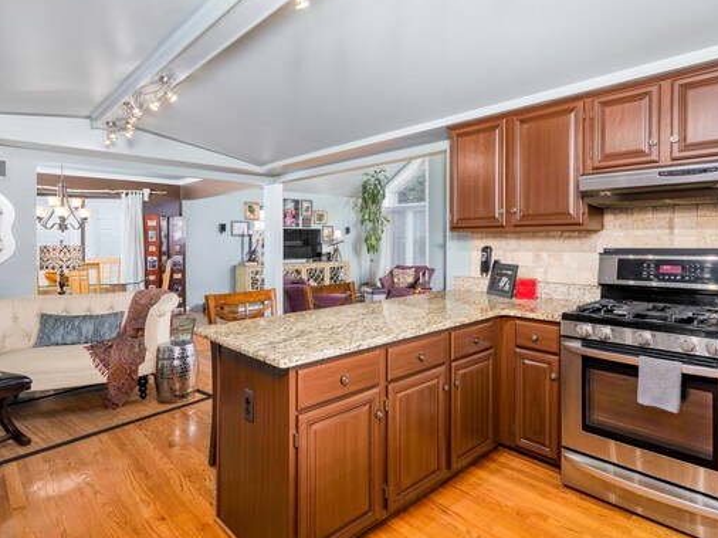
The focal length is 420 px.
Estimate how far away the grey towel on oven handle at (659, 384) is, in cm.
187.7
